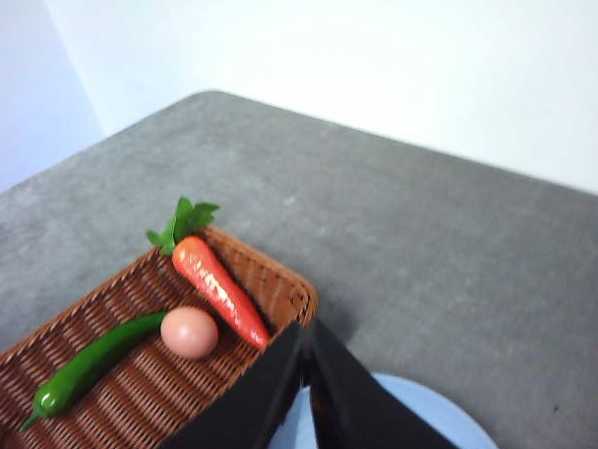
### Can you tell how much farther the camera is from the surface at column 197, row 38 than from the surface at column 91, row 261?
33.1 centimeters

### Work out how far the surface at column 82, row 97 is from the surface at column 309, row 408.
116.9 centimeters

### Which one is less deep in the scene, the surface at column 235, row 256 or the surface at column 309, row 408?
the surface at column 309, row 408

### What's the distance to the surface at column 82, row 97 from the camera position?
123.2 centimeters

### Give the depth of the surface at column 443, row 366 relative to the camera.
39.1 centimeters

